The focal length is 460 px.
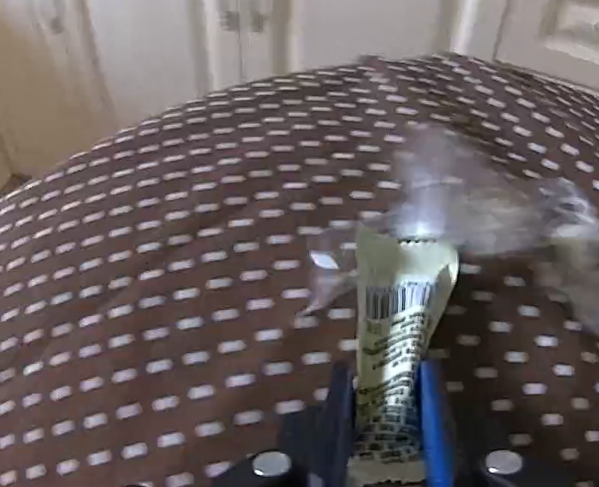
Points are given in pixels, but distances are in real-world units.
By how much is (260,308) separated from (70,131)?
1.06 m

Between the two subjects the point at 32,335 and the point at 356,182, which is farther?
the point at 356,182

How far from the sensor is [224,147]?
0.20m

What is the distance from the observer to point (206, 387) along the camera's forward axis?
127mm

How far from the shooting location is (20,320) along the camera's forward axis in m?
0.14

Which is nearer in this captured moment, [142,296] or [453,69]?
[142,296]

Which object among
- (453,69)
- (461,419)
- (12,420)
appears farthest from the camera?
(453,69)

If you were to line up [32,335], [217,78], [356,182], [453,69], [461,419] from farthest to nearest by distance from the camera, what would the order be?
[217,78] > [453,69] > [356,182] > [32,335] > [461,419]

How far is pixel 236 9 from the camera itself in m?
0.67

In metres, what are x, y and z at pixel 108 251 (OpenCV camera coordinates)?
(-0.072, 0.002, 0.162)

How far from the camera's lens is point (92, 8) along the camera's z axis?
0.73 m

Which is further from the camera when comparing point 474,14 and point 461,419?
point 474,14

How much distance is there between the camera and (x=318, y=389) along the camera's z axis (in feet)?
0.41

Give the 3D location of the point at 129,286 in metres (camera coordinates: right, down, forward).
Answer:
(-0.060, 0.014, 0.152)

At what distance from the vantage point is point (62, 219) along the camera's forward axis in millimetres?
174

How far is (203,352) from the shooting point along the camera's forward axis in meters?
0.14

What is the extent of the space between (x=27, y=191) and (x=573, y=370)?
0.23m

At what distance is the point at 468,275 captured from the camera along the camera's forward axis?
14.5cm

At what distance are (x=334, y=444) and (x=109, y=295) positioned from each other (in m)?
0.10

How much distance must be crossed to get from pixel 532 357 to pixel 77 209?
0.590 ft

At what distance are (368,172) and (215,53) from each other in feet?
2.19

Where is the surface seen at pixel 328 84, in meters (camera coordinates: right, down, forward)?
(0.013, -0.083, 0.229)

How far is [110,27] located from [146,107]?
19.0cm
